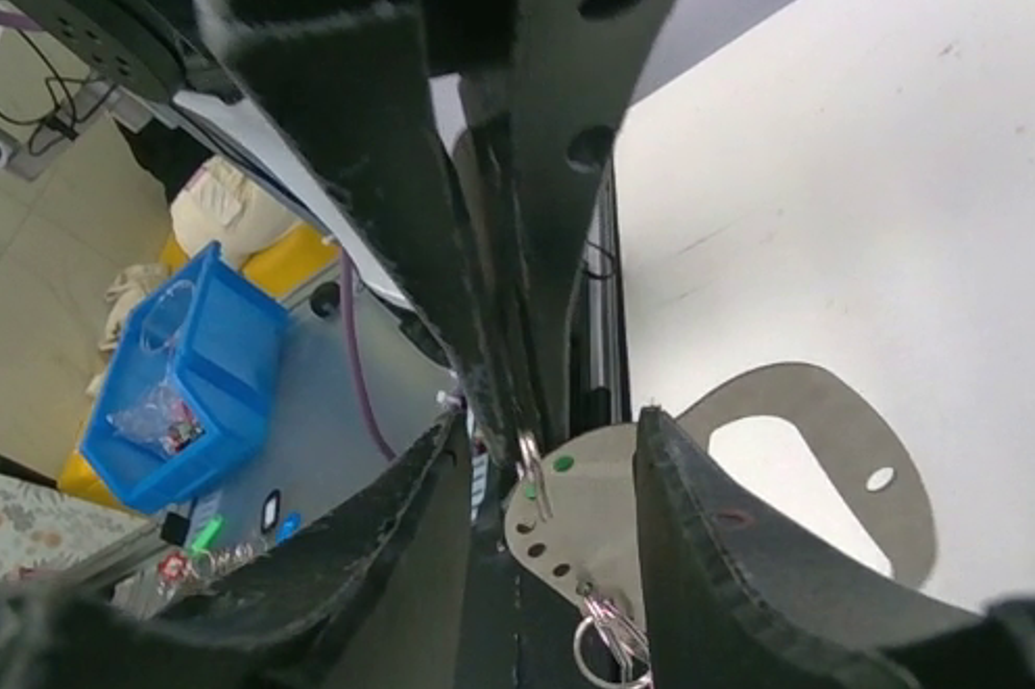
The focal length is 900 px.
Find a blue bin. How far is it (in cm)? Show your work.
Location: (205, 328)
Opposite edges: (147, 512), (234, 272)
Size in pixels = √((234 - 147)² + (512 - 272)²) = 255 px
Real size ≈ 25.6 cm
Distance from the camera = focal length · real size / size in pixels = 900 · 25.6 / 255 = 90.4 cm
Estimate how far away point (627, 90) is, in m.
0.121
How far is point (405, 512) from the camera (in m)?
0.097
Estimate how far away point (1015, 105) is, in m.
0.502
